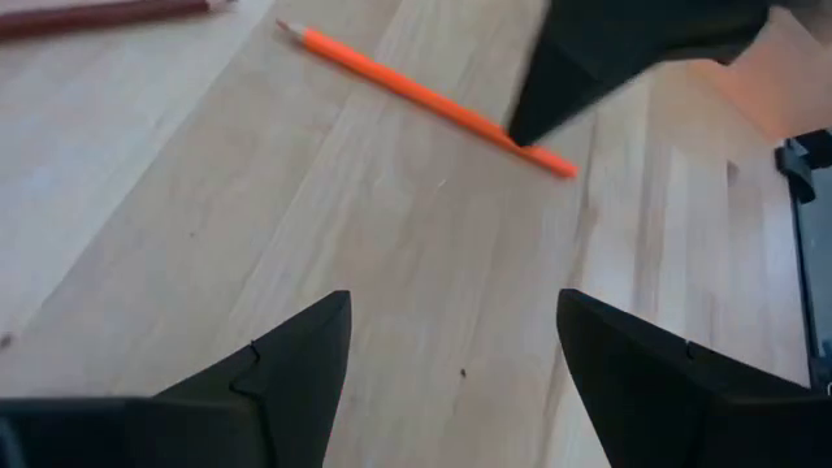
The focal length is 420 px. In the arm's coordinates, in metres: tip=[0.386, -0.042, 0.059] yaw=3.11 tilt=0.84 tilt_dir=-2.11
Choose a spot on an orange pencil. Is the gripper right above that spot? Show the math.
Orange pencil: at (423, 95)
Where the gripper would land: (367, 338)
Offset right in the image ~ 0.021 m
Offset up in the image ~ 0.118 m
Image right, in the arm's axes = (cos(yaw), sin(yaw)) = (cos(3.11), sin(3.11)) = (-1.000, 0.032)
Image up, in the arm's axes = (-sin(yaw), cos(yaw)) = (-0.032, -1.000)
Move = offset right * image right + offset up * image up = 0.021 * (-1.000, 0.032) + 0.118 * (-0.032, -1.000) = (-0.025, -0.117) m
Target = tip + move = (0.386, -0.042) + (-0.025, -0.117) = (0.361, -0.159) m
Length of the move = sqrt((-0.025)**2 + (-0.117)**2) = 0.120 m
Lined up (within 0.02 m)? 0.120 >= 0.02, so no
